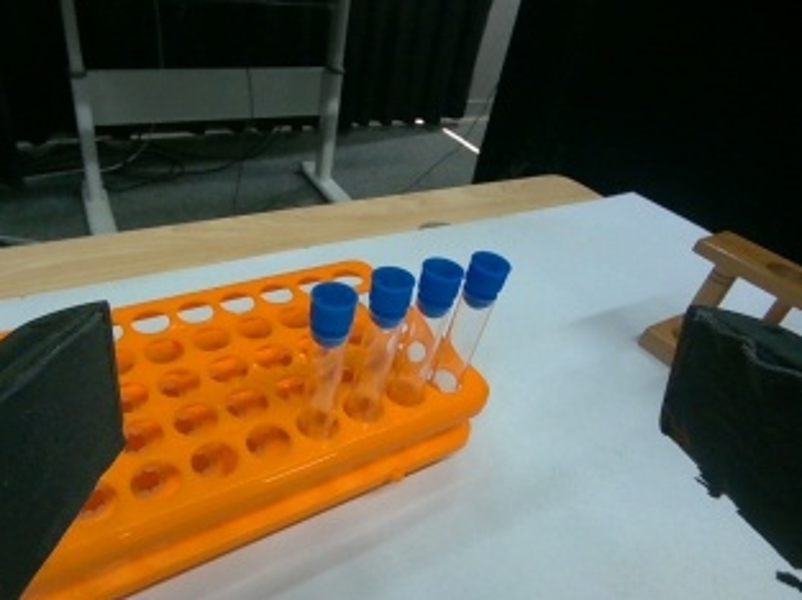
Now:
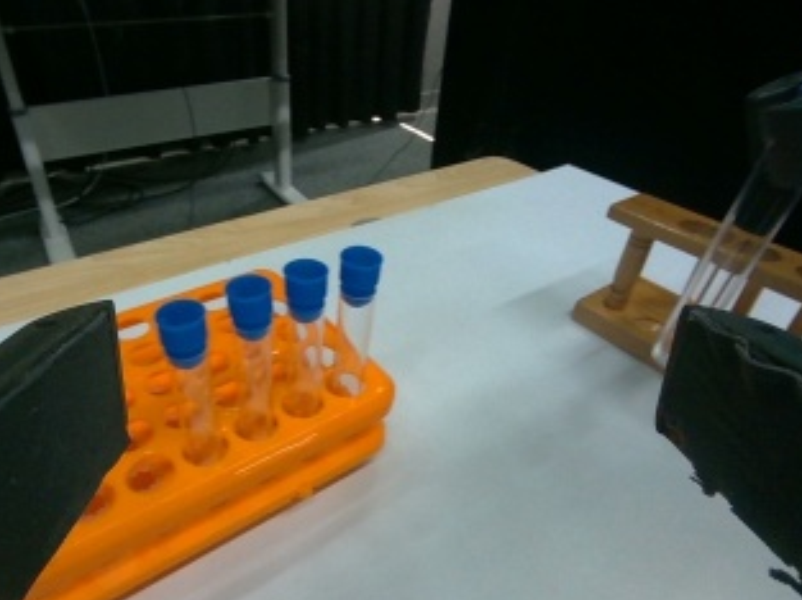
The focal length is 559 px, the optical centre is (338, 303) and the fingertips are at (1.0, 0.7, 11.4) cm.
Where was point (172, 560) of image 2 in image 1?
[264, 528]
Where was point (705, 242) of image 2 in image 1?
[789, 285]
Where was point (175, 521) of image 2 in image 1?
[262, 498]
